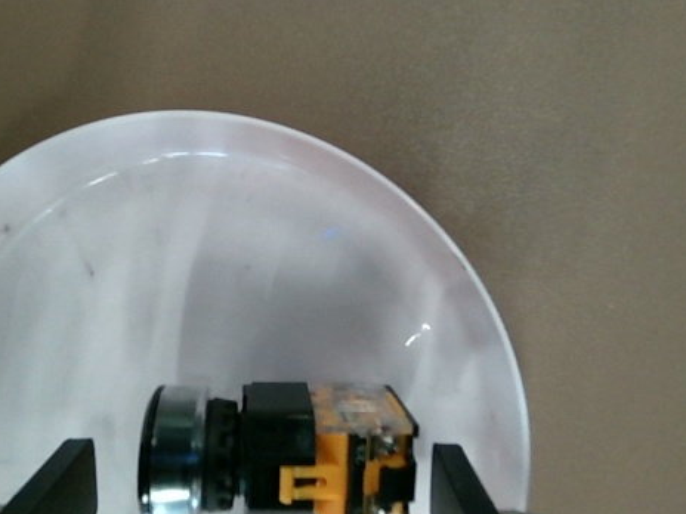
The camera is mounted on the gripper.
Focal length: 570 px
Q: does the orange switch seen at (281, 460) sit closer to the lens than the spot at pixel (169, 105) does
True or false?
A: true
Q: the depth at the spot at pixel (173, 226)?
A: 166mm
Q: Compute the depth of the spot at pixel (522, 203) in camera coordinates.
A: 167mm
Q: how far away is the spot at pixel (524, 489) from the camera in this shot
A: 153mm
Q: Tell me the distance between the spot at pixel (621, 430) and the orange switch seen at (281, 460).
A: 102mm
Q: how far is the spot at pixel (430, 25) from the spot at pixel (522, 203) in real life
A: 57mm
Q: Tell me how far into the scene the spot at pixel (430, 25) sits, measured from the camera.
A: 163mm
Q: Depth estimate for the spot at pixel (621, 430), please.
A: 172mm
